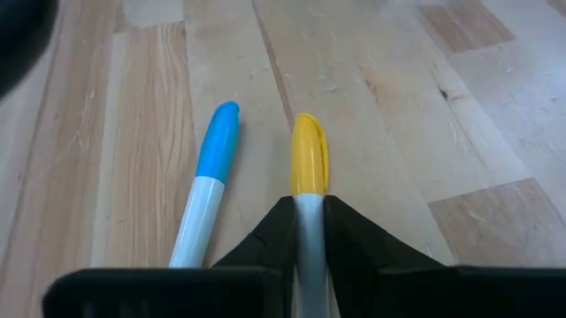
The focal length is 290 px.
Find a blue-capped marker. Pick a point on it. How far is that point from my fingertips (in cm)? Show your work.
Where the fingertips would meet: at (311, 211), depth: about 11.0 cm
Blue-capped marker: at (210, 172), depth: about 9.9 cm
Forward = object depth - fingertip depth = 9.9 - 11.0 = -1.1 cm
Right of the fingertips: about -3.6 cm
Down from the fingertips: about -1.5 cm
Straight-line distance = sqrt(forward^2 + right^2 + down^2) = sqrt((-1.1)^2 + (-3.6)^2 + (-1.5)^2) = 4.1 cm
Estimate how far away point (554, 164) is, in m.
0.100
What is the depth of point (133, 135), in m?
0.111
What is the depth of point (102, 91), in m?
0.122
